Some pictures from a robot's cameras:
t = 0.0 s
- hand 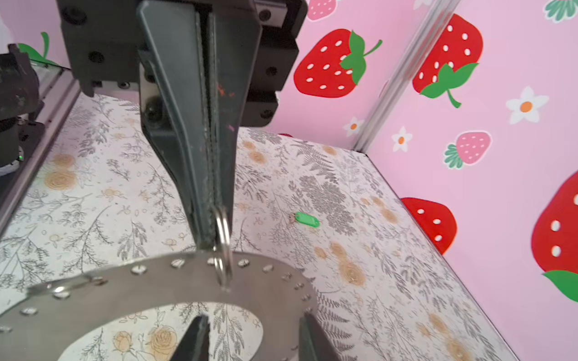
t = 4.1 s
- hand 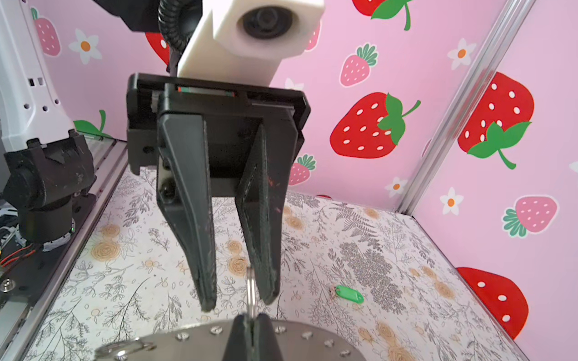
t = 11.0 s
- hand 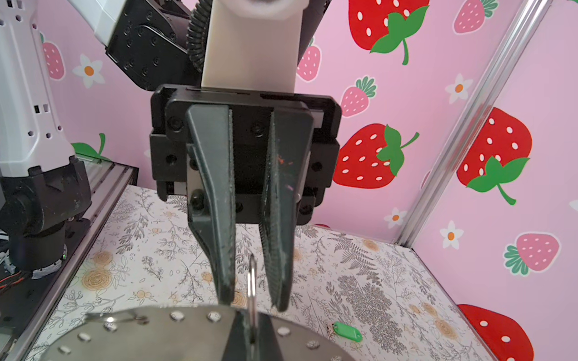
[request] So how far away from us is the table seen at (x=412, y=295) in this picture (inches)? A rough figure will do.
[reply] 27
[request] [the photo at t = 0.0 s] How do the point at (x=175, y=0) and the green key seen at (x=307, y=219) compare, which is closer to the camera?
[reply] point at (x=175, y=0)
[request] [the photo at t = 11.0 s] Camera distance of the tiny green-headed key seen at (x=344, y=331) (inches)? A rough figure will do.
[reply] 20
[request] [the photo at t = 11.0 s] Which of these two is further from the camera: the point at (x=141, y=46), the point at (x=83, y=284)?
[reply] point at (x=83, y=284)
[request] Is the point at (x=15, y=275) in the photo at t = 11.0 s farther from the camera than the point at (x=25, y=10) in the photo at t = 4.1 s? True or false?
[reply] True
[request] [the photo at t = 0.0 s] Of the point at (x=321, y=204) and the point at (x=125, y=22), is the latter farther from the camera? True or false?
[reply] False
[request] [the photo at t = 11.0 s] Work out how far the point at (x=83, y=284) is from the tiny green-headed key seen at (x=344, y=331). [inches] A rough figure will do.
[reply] 16
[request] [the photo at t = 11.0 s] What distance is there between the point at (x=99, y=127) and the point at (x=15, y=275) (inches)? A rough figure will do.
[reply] 14
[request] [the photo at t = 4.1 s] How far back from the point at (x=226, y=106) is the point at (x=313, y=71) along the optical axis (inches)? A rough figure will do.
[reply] 21
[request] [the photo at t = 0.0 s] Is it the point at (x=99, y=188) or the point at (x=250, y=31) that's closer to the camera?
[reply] point at (x=250, y=31)
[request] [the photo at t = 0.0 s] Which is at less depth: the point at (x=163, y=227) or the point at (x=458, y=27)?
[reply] point at (x=163, y=227)
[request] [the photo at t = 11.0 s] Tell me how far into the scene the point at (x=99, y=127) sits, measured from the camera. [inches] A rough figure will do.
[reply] 25
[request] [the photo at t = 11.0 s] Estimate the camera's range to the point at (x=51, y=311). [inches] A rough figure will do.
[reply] 14
